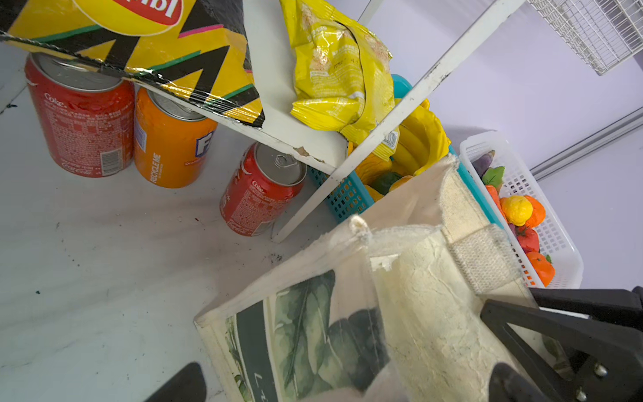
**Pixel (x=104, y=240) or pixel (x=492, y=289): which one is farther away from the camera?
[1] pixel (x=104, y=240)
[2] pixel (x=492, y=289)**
1

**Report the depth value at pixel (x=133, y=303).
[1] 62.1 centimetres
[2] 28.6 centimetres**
2

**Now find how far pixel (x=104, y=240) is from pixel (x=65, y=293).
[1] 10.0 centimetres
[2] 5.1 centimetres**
2

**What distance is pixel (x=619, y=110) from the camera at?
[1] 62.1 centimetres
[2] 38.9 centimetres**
1

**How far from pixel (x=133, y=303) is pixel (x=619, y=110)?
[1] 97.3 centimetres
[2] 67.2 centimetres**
1

